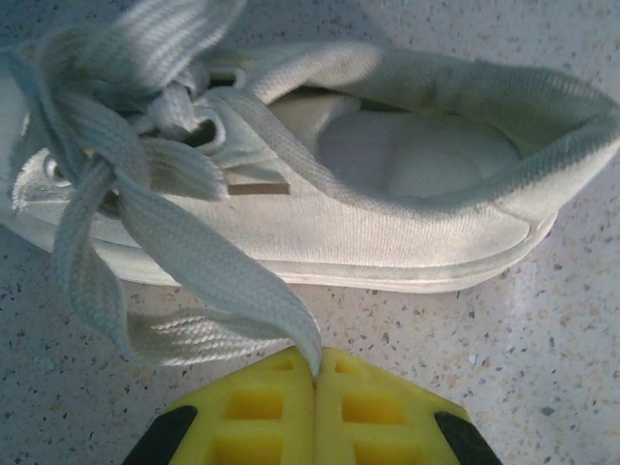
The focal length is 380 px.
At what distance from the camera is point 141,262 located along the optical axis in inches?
5.74

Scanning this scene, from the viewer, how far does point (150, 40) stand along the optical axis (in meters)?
0.092

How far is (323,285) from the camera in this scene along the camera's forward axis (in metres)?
0.173

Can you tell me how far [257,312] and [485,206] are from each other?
0.213 ft

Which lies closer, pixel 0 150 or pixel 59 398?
pixel 0 150

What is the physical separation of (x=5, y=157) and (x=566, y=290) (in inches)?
9.31

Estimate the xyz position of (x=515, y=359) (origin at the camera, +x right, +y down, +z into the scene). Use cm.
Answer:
(8.9, 5.5, 16.2)

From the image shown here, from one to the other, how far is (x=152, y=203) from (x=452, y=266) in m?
0.098

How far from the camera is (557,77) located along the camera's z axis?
0.093 meters

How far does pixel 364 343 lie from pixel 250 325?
8.8 cm

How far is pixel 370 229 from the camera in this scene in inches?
4.24

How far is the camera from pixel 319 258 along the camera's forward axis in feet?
0.415

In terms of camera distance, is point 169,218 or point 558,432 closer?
point 169,218

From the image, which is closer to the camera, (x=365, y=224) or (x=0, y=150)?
(x=365, y=224)

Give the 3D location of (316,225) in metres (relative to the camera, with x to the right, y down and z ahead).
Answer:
(0.002, -0.002, 0.110)

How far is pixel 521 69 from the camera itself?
99mm

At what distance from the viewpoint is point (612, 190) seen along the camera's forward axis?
0.175 m
